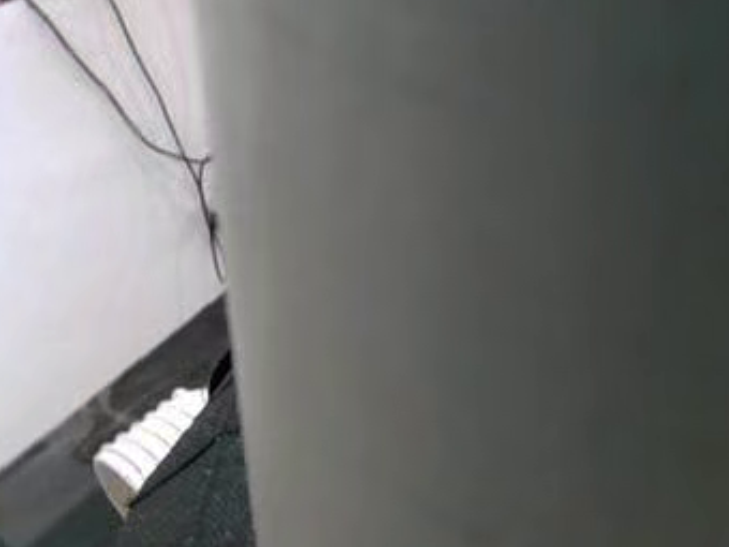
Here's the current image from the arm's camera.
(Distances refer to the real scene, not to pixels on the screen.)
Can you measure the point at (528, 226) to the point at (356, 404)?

The vector from the point at (528, 226) to the point at (356, 404) has a length of 1.7cm.

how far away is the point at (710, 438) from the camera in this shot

The depth at the point at (710, 438) is 4.8cm.

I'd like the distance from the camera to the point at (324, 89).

The point at (324, 89) lies at roughly 4.6cm from the camera.

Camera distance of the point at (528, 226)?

The picture puts the point at (528, 226) at a depth of 4.3cm.

